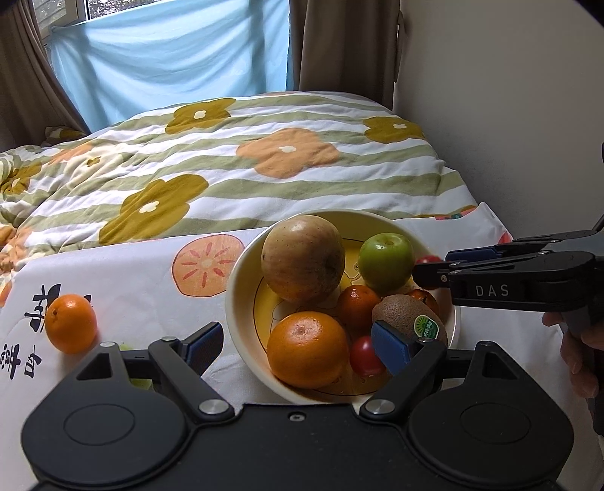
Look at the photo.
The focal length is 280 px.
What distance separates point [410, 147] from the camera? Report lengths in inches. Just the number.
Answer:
30
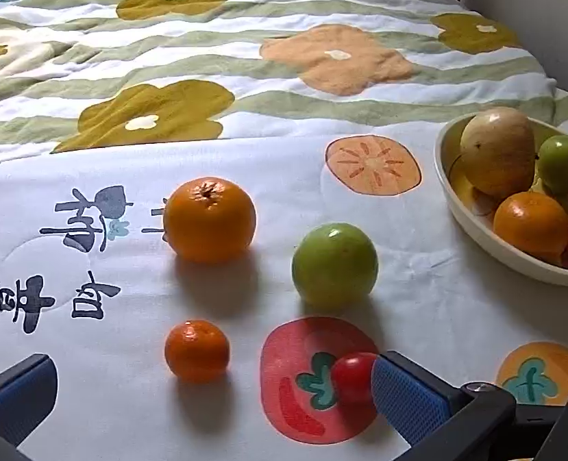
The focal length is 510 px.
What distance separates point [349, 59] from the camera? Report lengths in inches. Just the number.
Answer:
37
